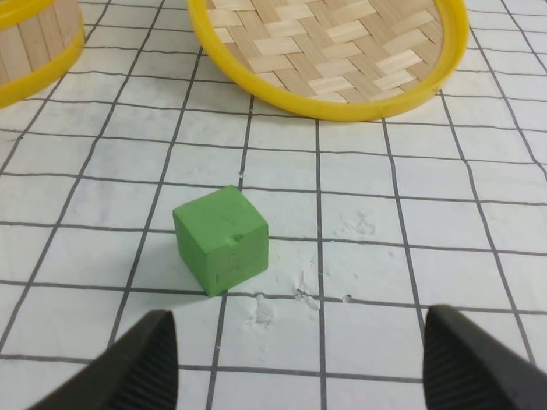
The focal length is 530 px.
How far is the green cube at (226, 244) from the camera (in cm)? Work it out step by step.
Actual span ~ 4.6 cm
Opposite edges: (202, 197), (244, 280)
Span in the image = sqrt((244 - 202)**2 + (280 - 197)**2) = 93 px
Depth = focal length * actual span / span in the image = 530 * 4.6 / 93 = 26.2 cm
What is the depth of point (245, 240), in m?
0.25
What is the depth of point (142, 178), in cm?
32.4
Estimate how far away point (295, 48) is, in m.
0.41
